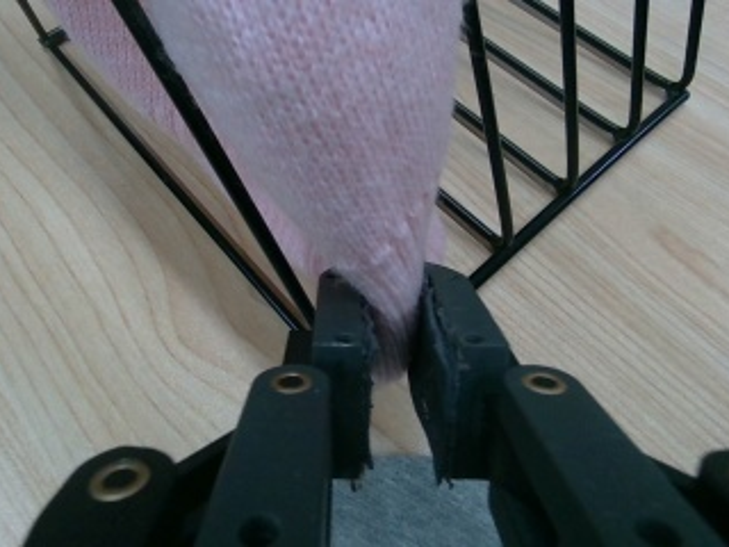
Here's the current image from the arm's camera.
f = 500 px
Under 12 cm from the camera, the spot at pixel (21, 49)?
No
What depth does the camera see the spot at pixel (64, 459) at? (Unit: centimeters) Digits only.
13.0
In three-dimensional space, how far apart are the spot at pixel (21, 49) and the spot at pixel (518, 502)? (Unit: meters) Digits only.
0.241
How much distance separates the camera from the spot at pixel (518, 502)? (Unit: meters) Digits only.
0.063
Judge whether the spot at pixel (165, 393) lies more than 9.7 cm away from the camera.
Yes
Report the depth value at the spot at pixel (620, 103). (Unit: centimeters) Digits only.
18.0
